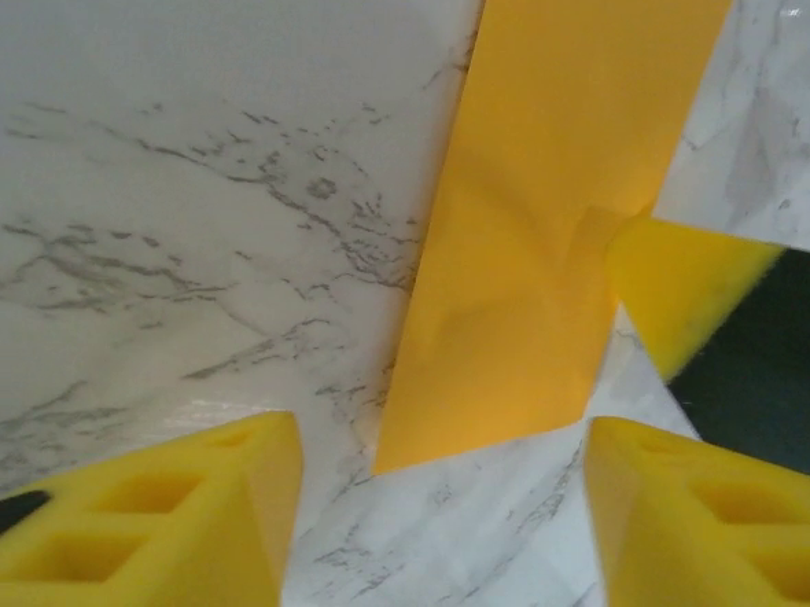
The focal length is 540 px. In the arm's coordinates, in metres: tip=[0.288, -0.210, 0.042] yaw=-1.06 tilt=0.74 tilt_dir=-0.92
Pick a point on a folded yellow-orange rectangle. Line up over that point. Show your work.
Folded yellow-orange rectangle: at (549, 195)
Where the gripper would land: (345, 365)
Offset right in the image ≈ 0.063 m
Offset up in the image ≈ 0.027 m
Image right, in the arm's axes = (cos(yaw), sin(yaw)) = (cos(-1.06), sin(-1.06)) = (0.489, -0.872)
Image up, in the arm's axes = (-sin(yaw), cos(yaw)) = (0.872, 0.489)
Move = offset right · image right + offset up · image up = 0.063 · (0.489, -0.872) + 0.027 · (0.872, 0.489) = (0.054, -0.042) m
Goal = tip + move = (0.288, -0.210) + (0.054, -0.042) = (0.342, -0.252) m
Distance to move = √(0.054² + (-0.042)²) = 0.068 m
Lined up before the move (within 0.02 m)? 0.068 ≥ 0.02, so no
